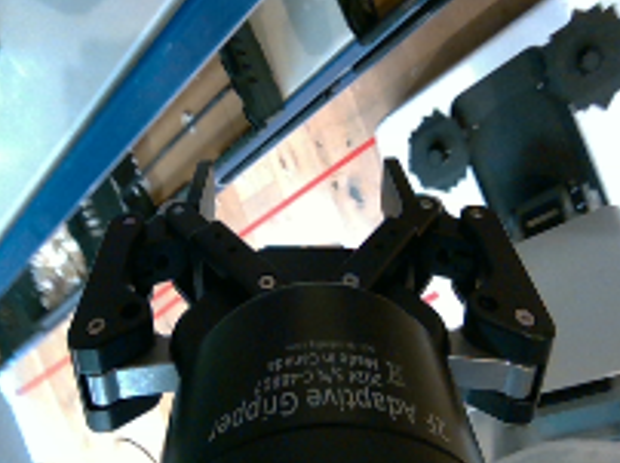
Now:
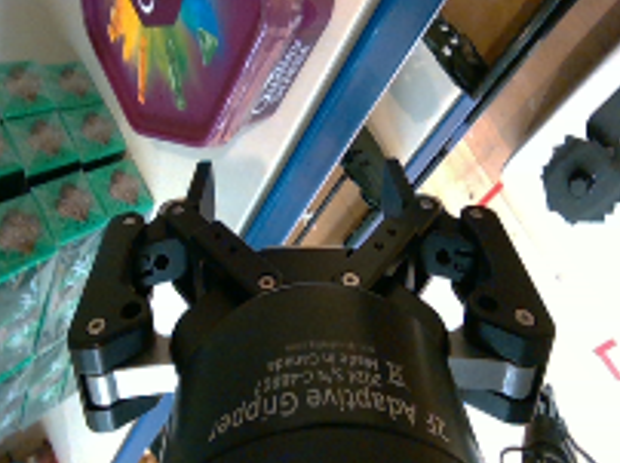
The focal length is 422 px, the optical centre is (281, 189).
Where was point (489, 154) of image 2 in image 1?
[370, 108]
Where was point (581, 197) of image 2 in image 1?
[436, 167]
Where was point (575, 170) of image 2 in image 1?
[435, 142]
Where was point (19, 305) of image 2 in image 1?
out of view
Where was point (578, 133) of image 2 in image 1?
[443, 110]
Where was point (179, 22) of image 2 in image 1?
out of view
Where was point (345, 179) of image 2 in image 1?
[229, 90]
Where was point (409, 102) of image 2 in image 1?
[304, 32]
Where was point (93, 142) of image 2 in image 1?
out of view
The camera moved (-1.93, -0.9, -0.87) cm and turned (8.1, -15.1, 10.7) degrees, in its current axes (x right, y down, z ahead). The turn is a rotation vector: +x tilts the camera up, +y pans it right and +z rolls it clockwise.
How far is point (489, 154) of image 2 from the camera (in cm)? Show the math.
Match in image 1: (370, 108)
Lens distortion: too large to triangulate
Depth ≈ 92.2 cm
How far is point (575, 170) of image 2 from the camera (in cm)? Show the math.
Match in image 1: (435, 142)
Lens distortion: too large to triangulate
Depth ≈ 69.5 cm
